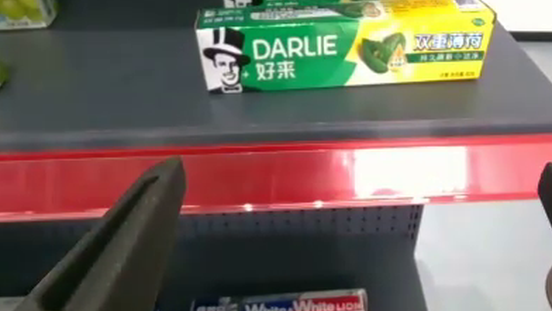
In camera coordinates, the surface at (344, 111) has a depth of 11.1 in.
The surface at (218, 155) sits 10.8 in from the camera.
In camera coordinates, the surface at (228, 155) has a depth of 10.8 in.
The distance from the camera to the surface at (89, 125) is 11.5 in.
The estimated distance from the surface at (299, 80) to the surface at (394, 78) is 2.5 in.
From the lens, the surface at (394, 78) is about 11.8 in away.
